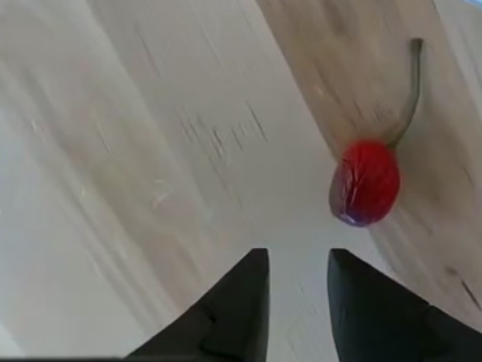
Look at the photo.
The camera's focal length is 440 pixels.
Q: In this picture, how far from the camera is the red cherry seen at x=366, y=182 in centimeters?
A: About 12.8 centimetres.
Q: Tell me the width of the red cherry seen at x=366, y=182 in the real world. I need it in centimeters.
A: About 2.0 centimetres.
